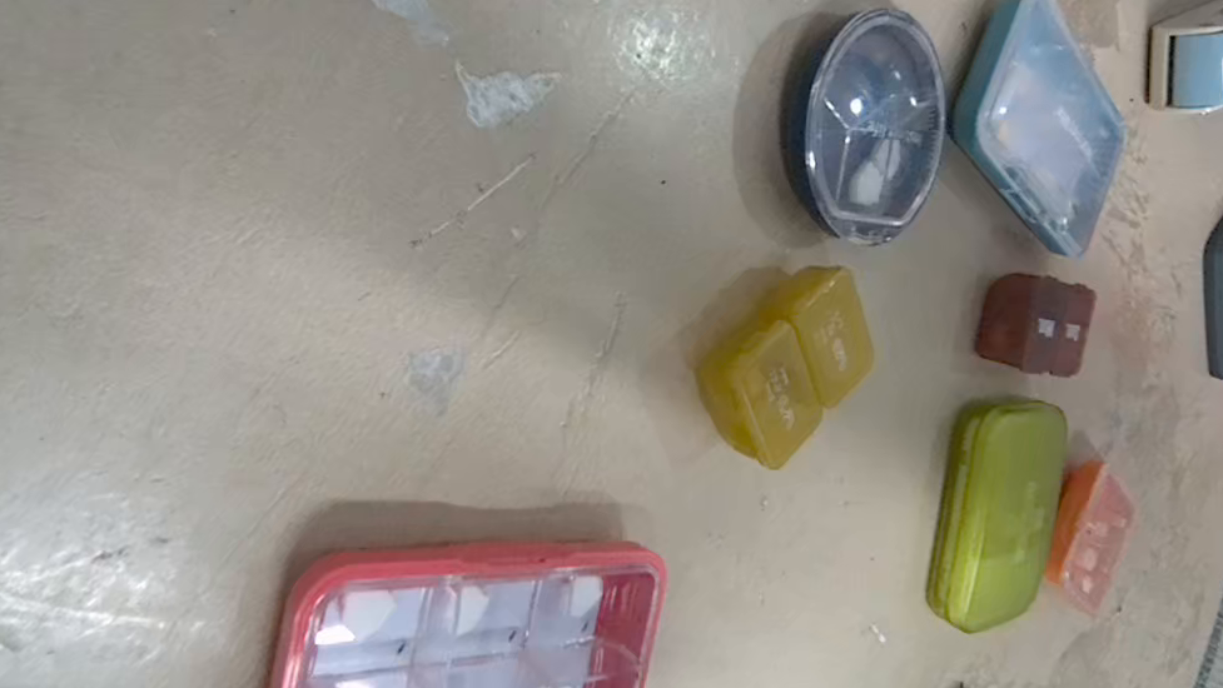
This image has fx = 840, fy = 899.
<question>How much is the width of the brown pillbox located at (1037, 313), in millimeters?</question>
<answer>Approximately 39 millimeters</answer>
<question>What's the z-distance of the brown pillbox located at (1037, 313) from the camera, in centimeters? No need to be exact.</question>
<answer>Approximately 36 centimeters</answer>
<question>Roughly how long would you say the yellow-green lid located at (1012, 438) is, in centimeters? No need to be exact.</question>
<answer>Approximately 10 centimeters</answer>
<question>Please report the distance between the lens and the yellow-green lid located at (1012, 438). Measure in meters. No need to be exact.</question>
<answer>Approximately 0.37 meters</answer>
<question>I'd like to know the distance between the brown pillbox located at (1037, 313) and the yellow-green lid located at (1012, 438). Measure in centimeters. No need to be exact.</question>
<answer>Approximately 5 centimeters</answer>
